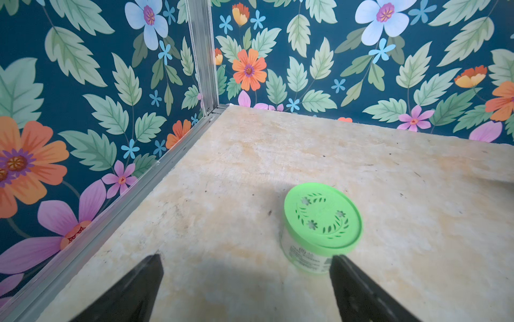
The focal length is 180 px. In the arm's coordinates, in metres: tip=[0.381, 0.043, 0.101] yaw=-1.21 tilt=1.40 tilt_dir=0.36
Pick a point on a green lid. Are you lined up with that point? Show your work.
Green lid: pixel (324, 222)
Where the gripper would land if lowered straight down: (248, 319)
Offset right in the picture ≈ 0.067 m
Offset up in the picture ≈ 0.052 m
Picture right, in the arm's axes = (cos(yaw), sin(yaw)) = (cos(-1.21), sin(-1.21)) = (0.353, -0.936)
Picture up, in the arm's axes = (-sin(yaw), cos(yaw)) = (0.936, 0.353)
Move = offset right × picture right + offset up × picture up = 0.067 × (0.353, -0.936) + 0.052 × (0.936, 0.353) = (0.072, -0.044) m
Goal = tip + move = (0.381, 0.043) + (0.072, -0.044) = (0.453, -0.001) m
Length of the move = √(0.072² + (-0.044)²) = 0.084 m
Lined up (within 0.02 m)? 0.084 ≥ 0.02, so no
